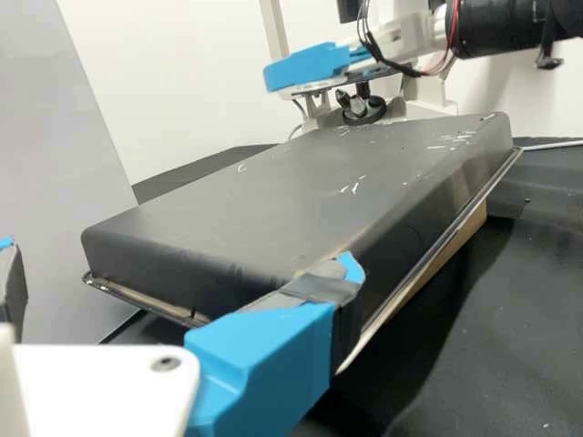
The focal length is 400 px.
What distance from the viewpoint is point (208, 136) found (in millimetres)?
1237

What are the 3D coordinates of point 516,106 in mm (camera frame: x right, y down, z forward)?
(378, -190, 686)

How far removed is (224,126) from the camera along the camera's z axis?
126.1 cm

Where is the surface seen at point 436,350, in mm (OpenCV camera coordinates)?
(104, 91, 289)

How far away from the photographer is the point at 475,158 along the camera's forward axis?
35.1 centimetres

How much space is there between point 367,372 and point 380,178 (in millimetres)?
141

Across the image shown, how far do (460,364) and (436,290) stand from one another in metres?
0.087

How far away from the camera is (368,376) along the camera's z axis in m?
0.282

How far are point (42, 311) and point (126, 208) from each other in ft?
0.390

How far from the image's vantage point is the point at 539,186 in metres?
0.493

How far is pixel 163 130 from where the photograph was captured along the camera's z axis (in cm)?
113.6

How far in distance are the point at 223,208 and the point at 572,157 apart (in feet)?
1.620

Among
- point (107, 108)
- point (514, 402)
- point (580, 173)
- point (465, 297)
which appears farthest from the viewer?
point (107, 108)

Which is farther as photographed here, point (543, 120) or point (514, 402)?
point (543, 120)

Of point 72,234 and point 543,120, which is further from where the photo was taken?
point 543,120

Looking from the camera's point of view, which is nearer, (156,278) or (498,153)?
(156,278)

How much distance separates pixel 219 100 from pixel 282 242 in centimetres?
107.7

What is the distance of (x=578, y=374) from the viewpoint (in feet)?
0.804

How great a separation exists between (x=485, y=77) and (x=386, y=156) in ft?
1.501

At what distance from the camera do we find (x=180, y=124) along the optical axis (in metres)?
1.172

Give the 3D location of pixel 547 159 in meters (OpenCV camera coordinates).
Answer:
(0.353, -0.082, 0.565)

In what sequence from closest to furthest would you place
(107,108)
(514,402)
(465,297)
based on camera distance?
1. (514,402)
2. (465,297)
3. (107,108)

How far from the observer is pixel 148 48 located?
1.080m
